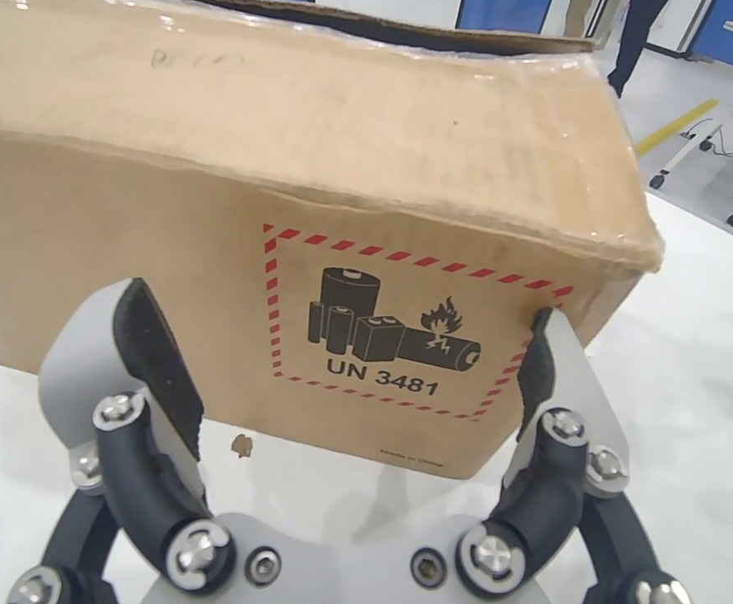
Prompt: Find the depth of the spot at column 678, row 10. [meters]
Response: About 4.834 m from the camera.

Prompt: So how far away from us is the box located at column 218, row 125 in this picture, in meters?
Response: Around 0.123 m.

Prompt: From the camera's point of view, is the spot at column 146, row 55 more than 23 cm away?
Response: no

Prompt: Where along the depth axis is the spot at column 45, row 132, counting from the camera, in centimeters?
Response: Its depth is about 11.8 cm.

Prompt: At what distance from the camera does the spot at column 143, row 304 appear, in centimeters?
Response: It's about 10.0 cm away.

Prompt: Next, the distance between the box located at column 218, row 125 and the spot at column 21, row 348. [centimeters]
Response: That's roughly 19.1 cm.

